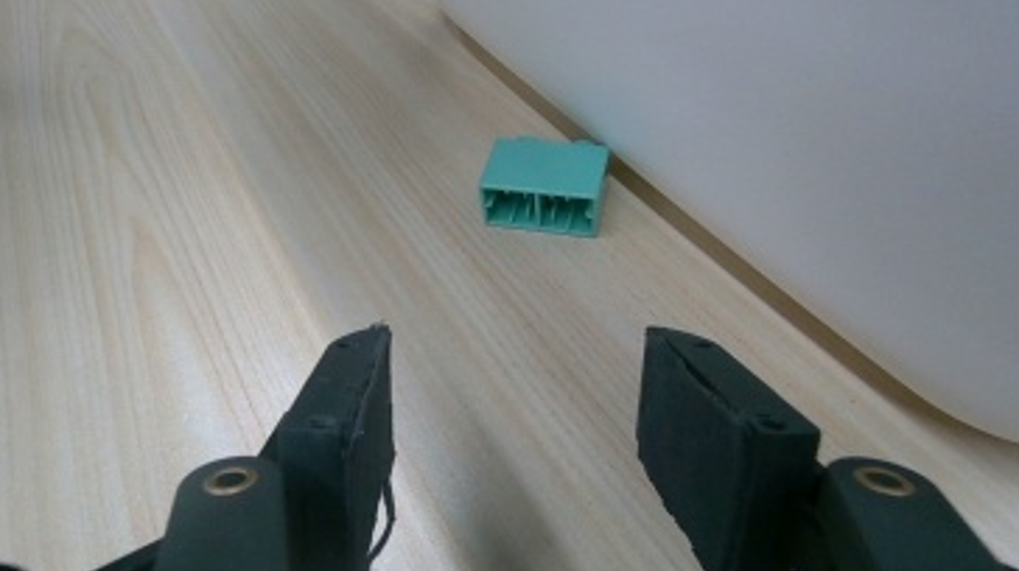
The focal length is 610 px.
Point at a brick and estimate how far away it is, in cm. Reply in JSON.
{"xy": [544, 186], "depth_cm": 15.7}
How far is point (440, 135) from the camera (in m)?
0.197
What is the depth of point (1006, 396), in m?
0.102
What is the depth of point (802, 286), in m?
0.130
